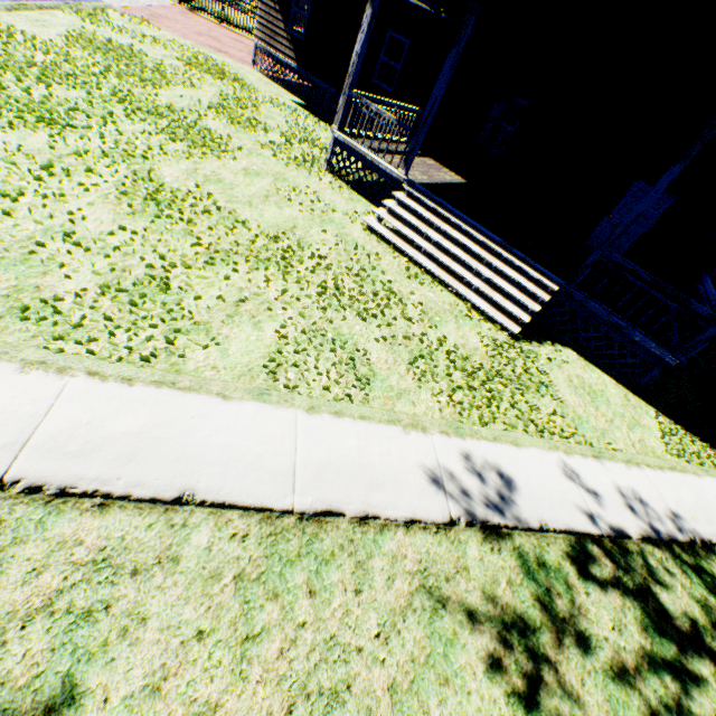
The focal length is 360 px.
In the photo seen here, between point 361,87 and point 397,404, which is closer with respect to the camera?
point 397,404

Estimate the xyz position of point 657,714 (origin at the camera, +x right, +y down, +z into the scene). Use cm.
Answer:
(274, 326, 327)

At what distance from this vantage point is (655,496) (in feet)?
18.0

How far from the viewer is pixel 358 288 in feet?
22.1

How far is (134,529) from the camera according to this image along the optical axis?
9.18 ft

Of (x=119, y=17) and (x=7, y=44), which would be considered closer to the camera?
(x=7, y=44)

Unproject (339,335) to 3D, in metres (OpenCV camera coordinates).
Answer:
(-0.29, -0.36, 5.56)

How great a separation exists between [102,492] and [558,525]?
4877 millimetres

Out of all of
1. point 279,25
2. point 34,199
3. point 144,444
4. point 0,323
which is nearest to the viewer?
point 144,444

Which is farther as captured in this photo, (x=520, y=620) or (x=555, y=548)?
(x=555, y=548)

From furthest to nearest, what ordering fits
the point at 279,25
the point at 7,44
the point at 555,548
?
the point at 279,25, the point at 7,44, the point at 555,548

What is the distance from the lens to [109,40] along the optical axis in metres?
11.6

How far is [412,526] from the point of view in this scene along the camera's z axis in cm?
367

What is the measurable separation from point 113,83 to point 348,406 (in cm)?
1115

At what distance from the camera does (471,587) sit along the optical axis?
11.3ft

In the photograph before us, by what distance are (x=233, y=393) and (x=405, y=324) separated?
137 inches

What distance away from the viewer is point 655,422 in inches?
289

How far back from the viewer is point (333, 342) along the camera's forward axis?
530cm

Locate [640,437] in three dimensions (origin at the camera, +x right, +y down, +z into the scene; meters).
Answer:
(5.30, 1.50, 6.71)

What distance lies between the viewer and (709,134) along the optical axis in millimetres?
5914

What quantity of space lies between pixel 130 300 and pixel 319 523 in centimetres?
348

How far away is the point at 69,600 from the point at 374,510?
2.44 m

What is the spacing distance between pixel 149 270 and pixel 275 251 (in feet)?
7.12
